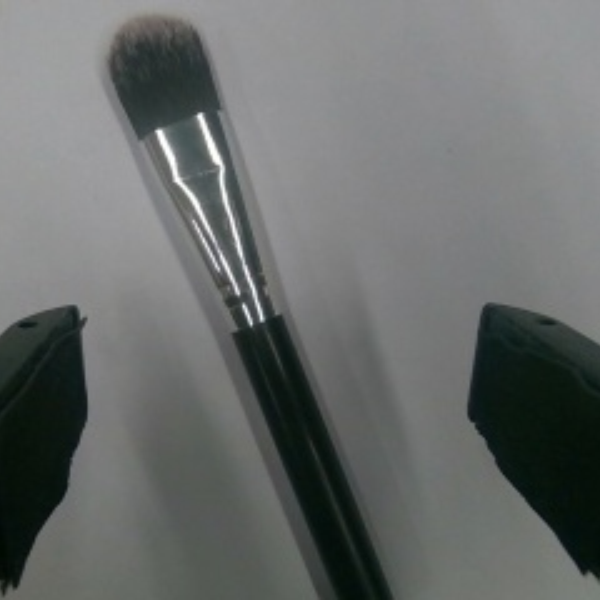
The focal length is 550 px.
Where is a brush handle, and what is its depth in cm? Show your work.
Position in the image: (263, 346)
Edges: (287, 475), (336, 455)
Size in pixels = sqrt((336 - 287)**2 + (475 - 455)**2) = 53 px
Physical size ~ 1.2 cm
Distance from the camera = focal length * physical size / size in pixels = 550 * 1.2 / 53 = 12.5 cm
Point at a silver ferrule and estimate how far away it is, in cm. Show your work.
Position in the image: (188, 146)
Edges: (177, 122), (266, 315)
Size in pixels = sqrt((266 - 177)**2 + (315 - 122)**2) = 213 px
Physical size ~ 4.7 cm
Distance from the camera = focal length * physical size / size in pixels = 550 * 4.7 / 213 = 12.1 cm
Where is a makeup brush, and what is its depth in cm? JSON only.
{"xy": [158, 61], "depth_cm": 11.7}
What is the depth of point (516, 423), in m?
0.084
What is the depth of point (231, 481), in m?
0.128
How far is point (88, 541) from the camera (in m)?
0.127
